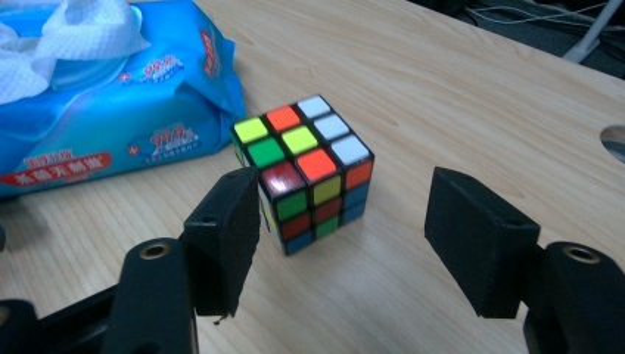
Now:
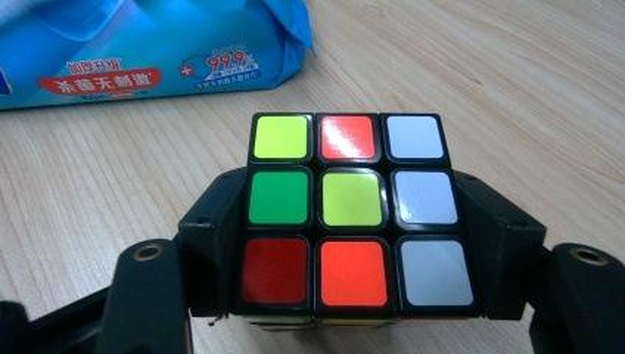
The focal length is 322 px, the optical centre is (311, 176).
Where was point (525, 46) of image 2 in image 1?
[434, 87]
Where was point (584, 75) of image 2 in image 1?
[484, 107]
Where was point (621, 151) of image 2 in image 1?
[516, 168]
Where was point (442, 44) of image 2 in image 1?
[364, 95]
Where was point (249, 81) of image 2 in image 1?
[193, 151]
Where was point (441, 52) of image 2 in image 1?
[362, 101]
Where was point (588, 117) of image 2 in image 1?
[489, 142]
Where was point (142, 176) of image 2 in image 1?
[98, 249]
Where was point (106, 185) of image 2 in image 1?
[65, 261]
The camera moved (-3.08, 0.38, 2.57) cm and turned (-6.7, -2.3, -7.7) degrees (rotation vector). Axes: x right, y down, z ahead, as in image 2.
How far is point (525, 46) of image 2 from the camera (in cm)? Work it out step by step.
Match in image 1: (434, 87)
Lens distortion: small
Without the rotation = (434, 87) rotated by (6.7, 2.3, 7.7) degrees = (468, 63)
Shift in x = 468 - 525 = -57 px
Pixels from centre = 468 - 311 = 157 px
Depth = (focal length * move right - pixels from centre * move ahead) / shift = (322 * (-3.08) - 157 * 2.57) / (-57) = (-991.76 - 403.49) / (-57) = -1395.25 / (-57) = 24.5 cm
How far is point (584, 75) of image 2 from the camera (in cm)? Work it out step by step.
Match in image 1: (484, 107)
Lens distortion: small
Without the rotation = (484, 107) rotated by (6.7, 2.3, 7.7) degrees = (517, 91)
Shift in x = 517 - 584 = -67 px
Pixels from centre = 517 - 311 = 206 px
Depth = (focal length * move right - pixels from centre * move ahead) / shift = (322 * (-3.08) - 206 * 2.57) / (-67) = (-991.76 - 529.42) / (-67) = -1521.18 / (-67) = 22.7 cm
